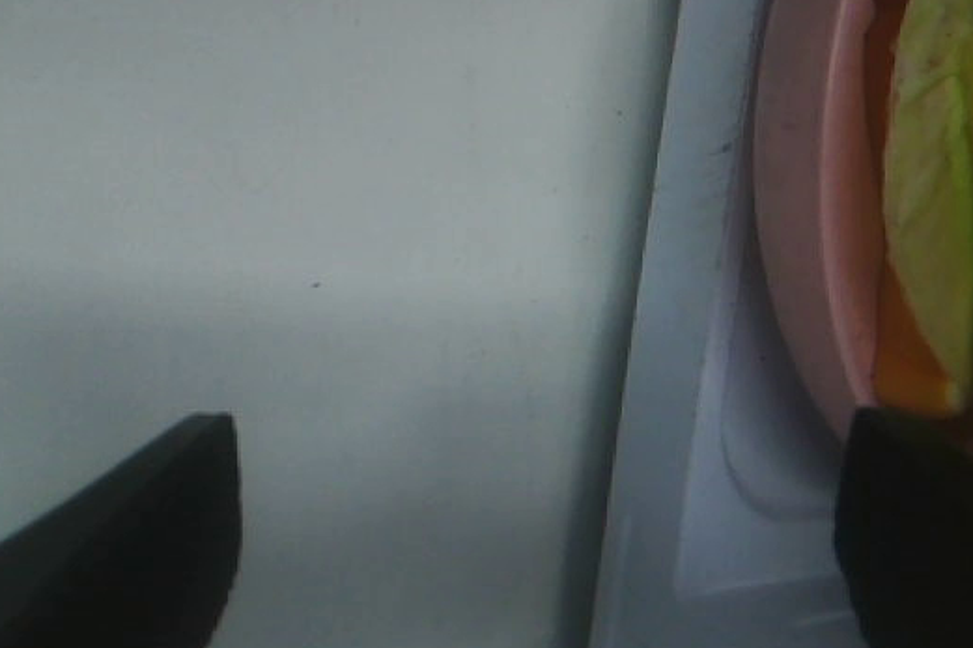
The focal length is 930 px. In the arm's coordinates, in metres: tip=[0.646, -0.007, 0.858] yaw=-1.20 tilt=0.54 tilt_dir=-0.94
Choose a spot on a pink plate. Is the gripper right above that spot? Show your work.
Pink plate: pixel (813, 165)
Where the gripper would land: (287, 274)
Gap right in the image ≈ 0.099 m
Gap up in the image ≈ 0.027 m
Image right, in the arm's axes = (cos(yaw), sin(yaw)) = (cos(-1.20), sin(-1.20)) = (0.362, -0.932)
Image up, in the arm's axes = (-sin(yaw), cos(yaw)) = (0.932, 0.362)
Move = gap right × image right + gap up × image up = 0.099 × (0.362, -0.932) + 0.027 × (0.932, 0.362) = (0.061, -0.082) m
New position = tip + move = (0.646, -0.007) + (0.061, -0.082) = (0.707, -0.089) m
Distance to move = √(0.061² + (-0.082)²) = 0.102 m
Lined up (within 0.02 m)? 0.102 ≥ 0.02, so no
